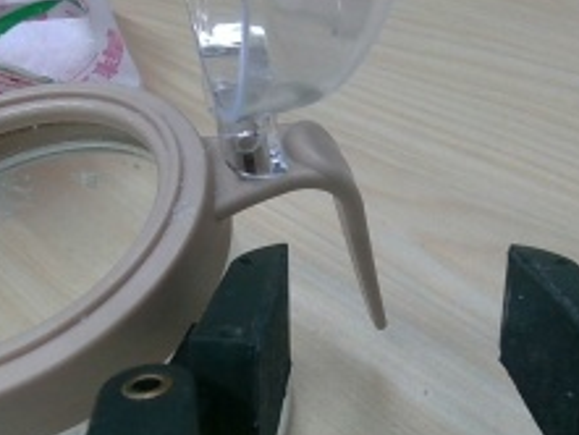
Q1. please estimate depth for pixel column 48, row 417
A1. 0.089 metres.

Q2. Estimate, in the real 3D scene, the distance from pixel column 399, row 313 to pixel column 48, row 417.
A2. 0.122 metres.

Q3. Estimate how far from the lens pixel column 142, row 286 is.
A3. 0.091 metres.

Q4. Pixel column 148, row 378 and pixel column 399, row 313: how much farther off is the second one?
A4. 0.111 metres.

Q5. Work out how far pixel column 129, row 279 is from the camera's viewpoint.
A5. 0.093 metres.

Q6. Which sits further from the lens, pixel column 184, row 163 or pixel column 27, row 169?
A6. Pixel column 27, row 169.

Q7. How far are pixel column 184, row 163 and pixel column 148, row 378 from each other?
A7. 0.047 metres.

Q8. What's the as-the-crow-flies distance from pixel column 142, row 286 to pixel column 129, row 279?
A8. 0.003 metres.

